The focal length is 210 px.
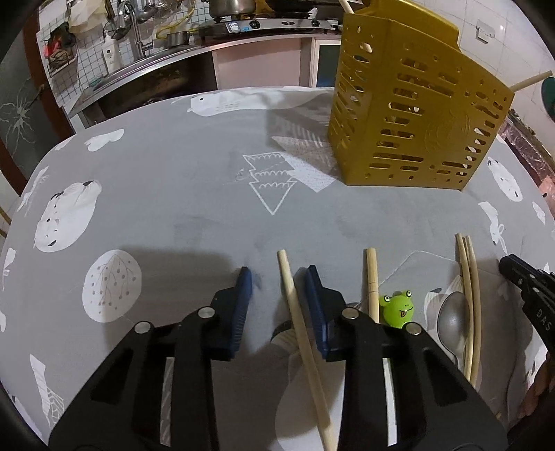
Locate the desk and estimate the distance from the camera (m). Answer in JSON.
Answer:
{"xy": [173, 194], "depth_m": 0.155}

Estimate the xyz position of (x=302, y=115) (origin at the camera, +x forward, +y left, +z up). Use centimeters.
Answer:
(21.6, -2.7, 11.6)

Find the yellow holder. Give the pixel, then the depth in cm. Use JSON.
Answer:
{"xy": [409, 118], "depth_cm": 11.0}

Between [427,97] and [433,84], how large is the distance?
0.43 inches

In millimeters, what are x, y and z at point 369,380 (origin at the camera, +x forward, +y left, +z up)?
(42, -25, -43)

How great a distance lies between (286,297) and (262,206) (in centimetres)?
6.4

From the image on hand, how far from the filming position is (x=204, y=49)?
1.963ft

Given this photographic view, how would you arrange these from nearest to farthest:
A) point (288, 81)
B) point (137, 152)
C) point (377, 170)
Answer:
point (377, 170)
point (137, 152)
point (288, 81)

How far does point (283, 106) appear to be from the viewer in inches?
8.80

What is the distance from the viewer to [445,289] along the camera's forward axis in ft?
0.36

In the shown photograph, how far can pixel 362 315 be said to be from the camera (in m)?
0.07

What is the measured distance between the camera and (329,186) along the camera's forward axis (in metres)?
0.16

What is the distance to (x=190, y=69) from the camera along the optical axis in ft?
2.30

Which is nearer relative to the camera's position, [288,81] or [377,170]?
[377,170]

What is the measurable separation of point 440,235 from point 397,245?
0.157 ft

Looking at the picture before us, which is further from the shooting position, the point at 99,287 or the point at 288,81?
the point at 288,81

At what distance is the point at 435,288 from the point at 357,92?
0.14m

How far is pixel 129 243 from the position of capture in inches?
5.13

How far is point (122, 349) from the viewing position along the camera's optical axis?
0.154 ft
